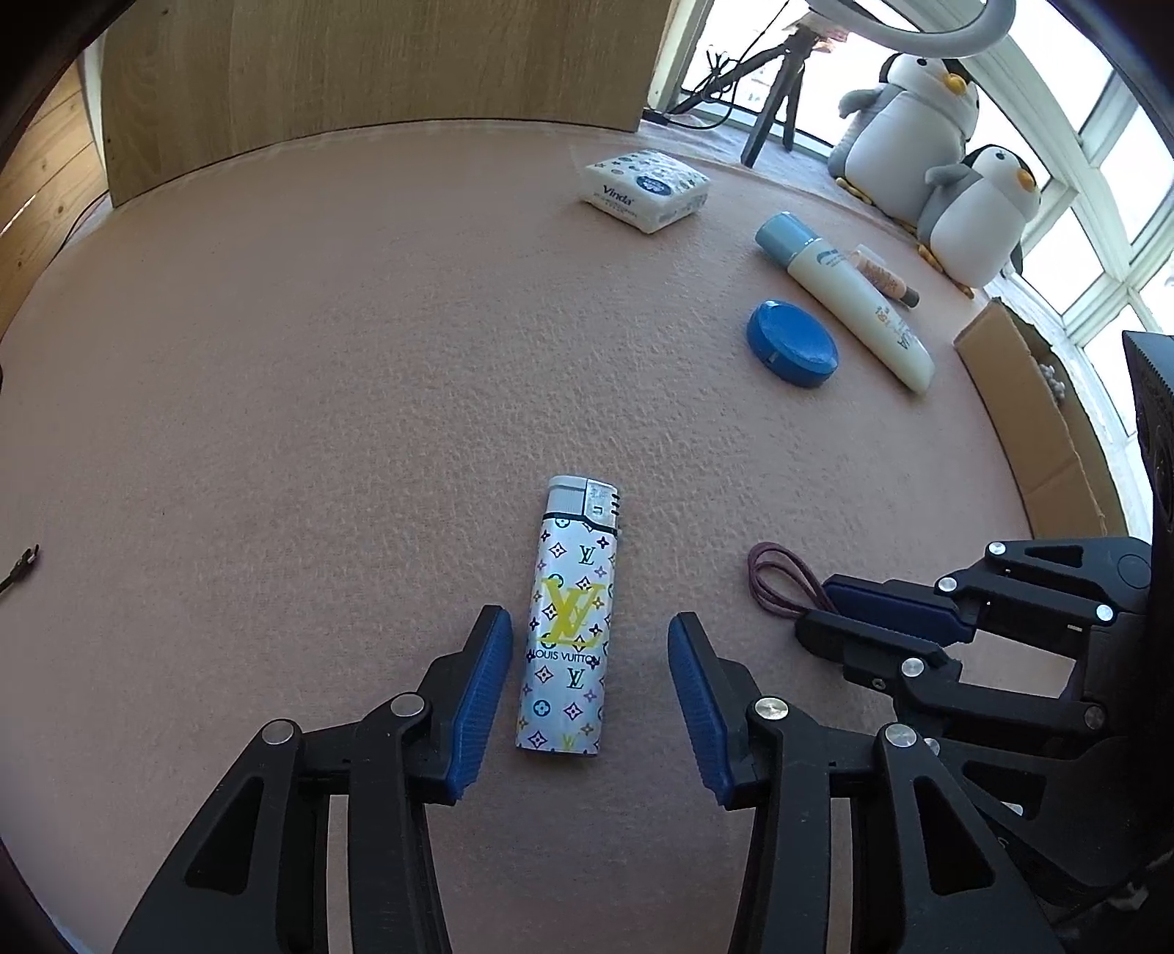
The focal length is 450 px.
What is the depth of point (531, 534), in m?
0.14
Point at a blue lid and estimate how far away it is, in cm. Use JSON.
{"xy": [784, 336], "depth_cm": 19.2}
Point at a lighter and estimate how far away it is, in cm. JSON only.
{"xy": [560, 713], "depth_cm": 11.0}
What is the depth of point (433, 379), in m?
0.16
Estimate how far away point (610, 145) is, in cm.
28.5
